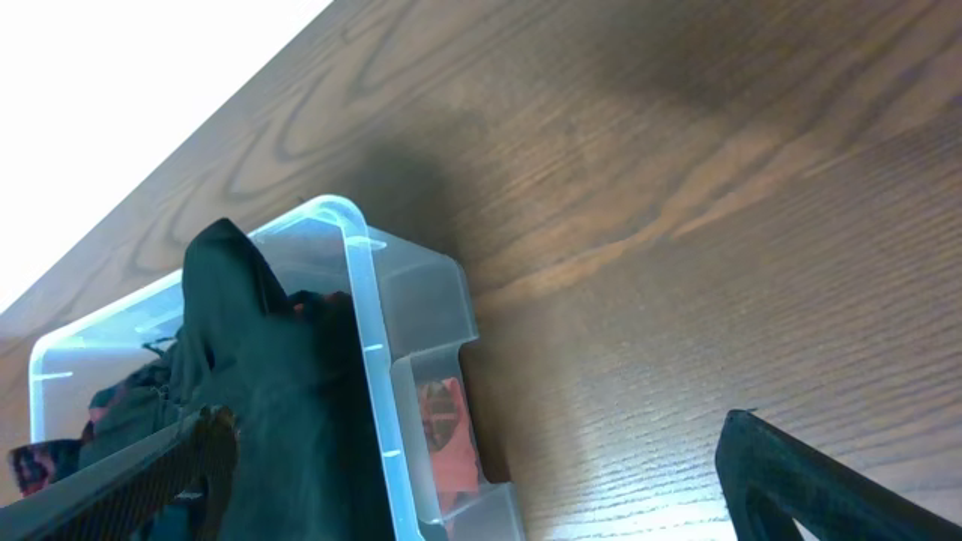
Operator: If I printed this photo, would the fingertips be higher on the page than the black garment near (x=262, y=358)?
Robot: no
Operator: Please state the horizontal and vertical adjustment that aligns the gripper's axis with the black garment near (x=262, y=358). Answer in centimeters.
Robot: left by 10.9 cm, down by 7.3 cm
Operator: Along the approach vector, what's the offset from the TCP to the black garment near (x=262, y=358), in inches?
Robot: approximately 5.2 in
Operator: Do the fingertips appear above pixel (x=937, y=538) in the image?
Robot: yes
